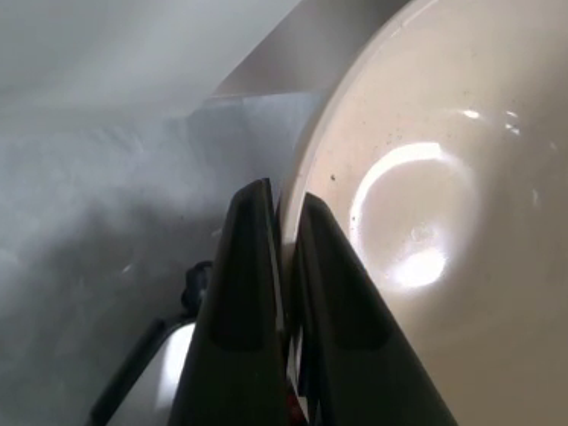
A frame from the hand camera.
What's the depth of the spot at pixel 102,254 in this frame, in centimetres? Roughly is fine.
I'd say 66 centimetres.
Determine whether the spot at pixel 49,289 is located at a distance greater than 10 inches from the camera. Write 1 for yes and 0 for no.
1
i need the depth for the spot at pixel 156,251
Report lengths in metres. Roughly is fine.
I'd estimate 0.70 metres.
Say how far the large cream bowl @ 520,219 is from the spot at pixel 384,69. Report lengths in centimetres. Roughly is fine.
About 8 centimetres.
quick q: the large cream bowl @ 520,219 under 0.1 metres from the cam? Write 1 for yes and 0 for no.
0
